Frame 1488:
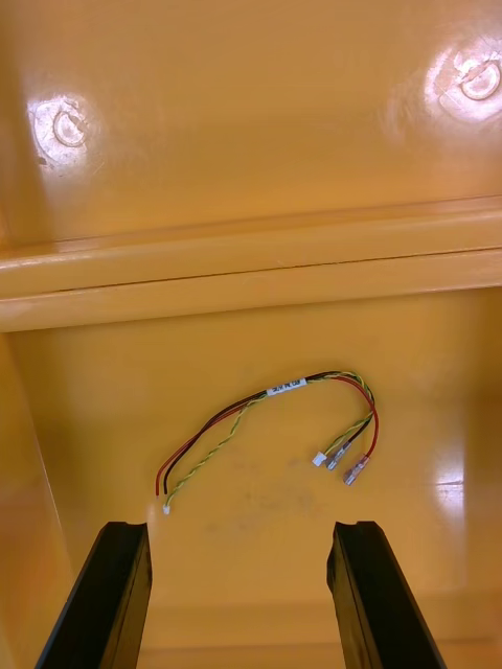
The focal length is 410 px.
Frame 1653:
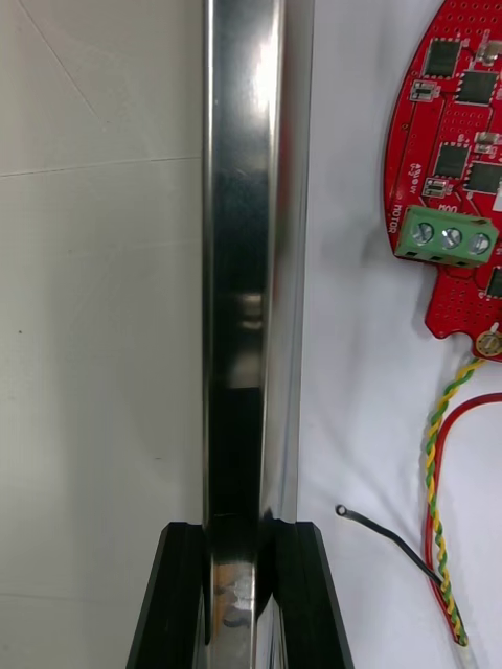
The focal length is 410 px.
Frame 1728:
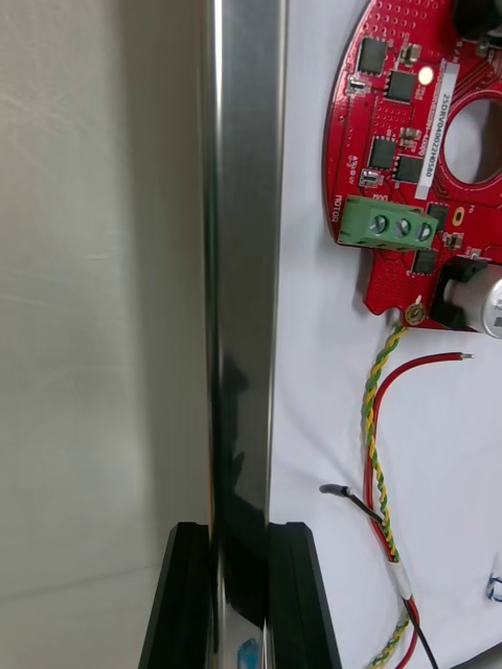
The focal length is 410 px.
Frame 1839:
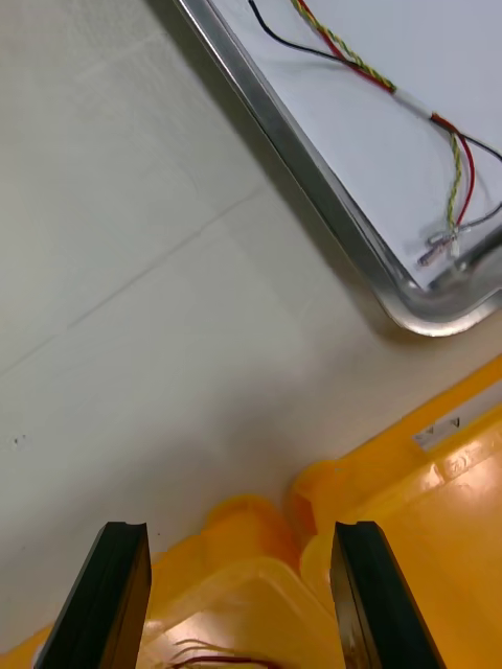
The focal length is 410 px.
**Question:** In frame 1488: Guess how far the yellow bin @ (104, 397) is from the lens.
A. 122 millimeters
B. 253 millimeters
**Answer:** B. 253 millimeters

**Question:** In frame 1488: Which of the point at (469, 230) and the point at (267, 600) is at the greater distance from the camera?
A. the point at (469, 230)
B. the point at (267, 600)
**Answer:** B. the point at (267, 600)

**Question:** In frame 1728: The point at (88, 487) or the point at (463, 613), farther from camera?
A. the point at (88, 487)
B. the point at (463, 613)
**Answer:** B. the point at (463, 613)

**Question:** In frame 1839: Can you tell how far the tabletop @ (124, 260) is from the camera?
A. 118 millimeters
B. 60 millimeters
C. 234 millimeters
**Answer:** C. 234 millimeters

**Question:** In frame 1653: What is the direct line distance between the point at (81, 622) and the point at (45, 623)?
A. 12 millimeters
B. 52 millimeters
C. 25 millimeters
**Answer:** A. 12 millimeters

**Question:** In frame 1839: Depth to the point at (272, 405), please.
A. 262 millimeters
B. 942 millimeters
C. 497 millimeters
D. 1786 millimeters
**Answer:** A. 262 millimeters

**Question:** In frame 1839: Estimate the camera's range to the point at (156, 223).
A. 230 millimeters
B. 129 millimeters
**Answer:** A. 230 millimeters

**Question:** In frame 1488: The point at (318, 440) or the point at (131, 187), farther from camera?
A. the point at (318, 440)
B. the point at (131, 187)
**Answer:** A. the point at (318, 440)

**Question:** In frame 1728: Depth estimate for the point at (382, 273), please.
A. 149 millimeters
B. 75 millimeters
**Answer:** A. 149 millimeters

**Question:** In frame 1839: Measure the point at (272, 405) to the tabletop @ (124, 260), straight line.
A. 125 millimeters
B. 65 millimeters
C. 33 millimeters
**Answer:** A. 125 millimeters

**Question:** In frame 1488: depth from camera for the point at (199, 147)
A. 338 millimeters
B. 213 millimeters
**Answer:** B. 213 millimeters

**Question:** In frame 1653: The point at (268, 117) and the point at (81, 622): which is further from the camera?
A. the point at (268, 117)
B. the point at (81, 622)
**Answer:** B. the point at (81, 622)

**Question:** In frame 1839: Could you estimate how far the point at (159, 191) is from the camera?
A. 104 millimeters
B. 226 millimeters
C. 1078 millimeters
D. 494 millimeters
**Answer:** B. 226 millimeters

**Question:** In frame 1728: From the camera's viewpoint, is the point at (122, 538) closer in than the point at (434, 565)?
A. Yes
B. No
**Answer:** A. Yes

